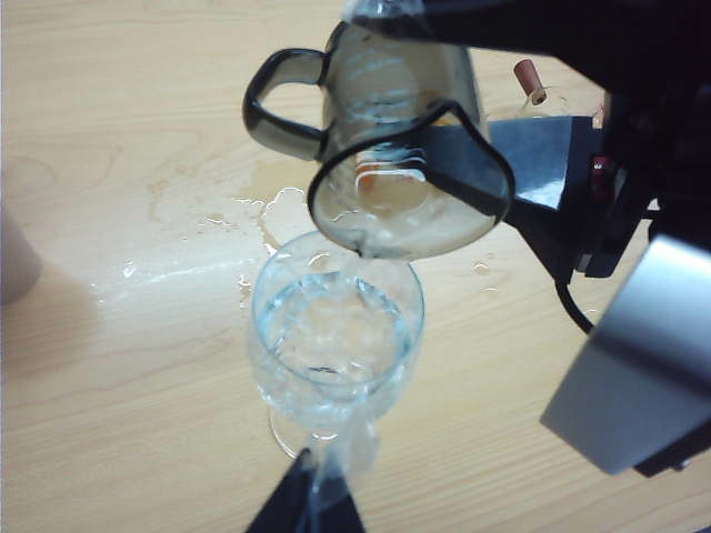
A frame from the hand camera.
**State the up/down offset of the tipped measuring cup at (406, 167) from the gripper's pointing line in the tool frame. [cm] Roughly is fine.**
up by 3 centimetres

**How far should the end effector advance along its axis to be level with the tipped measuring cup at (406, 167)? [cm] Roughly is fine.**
~8 centimetres

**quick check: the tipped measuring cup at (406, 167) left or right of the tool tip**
right

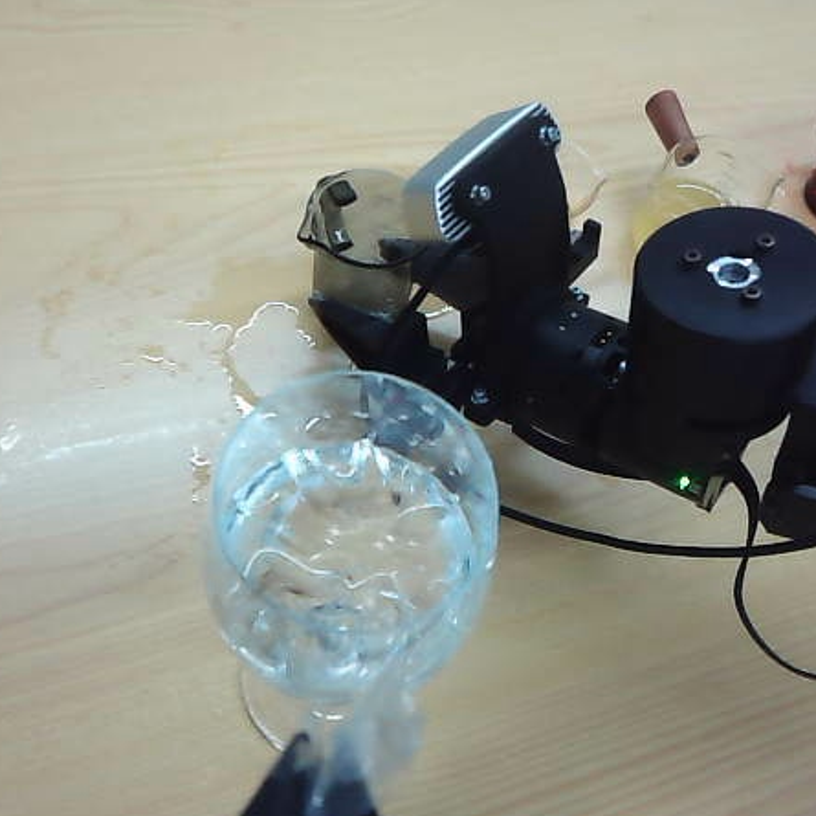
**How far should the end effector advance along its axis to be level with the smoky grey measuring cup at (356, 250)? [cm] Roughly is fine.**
~31 centimetres

